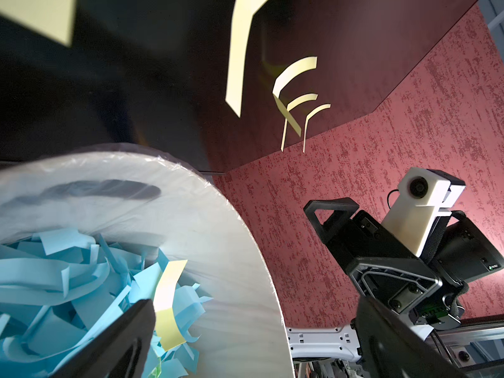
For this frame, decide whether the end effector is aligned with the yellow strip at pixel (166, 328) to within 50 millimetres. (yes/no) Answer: no
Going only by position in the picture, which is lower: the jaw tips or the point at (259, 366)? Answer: the point at (259, 366)
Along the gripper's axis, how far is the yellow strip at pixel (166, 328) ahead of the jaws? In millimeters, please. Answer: approx. 47 millimetres
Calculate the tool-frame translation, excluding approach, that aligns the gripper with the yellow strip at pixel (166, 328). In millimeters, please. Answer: left by 76 millimetres; down by 93 millimetres
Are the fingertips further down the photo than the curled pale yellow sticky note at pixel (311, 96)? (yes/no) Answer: yes
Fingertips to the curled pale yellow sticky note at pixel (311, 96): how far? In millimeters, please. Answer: approx. 200 millimetres
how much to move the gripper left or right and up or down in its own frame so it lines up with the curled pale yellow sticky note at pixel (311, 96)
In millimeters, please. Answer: right by 59 millimetres; up by 67 millimetres
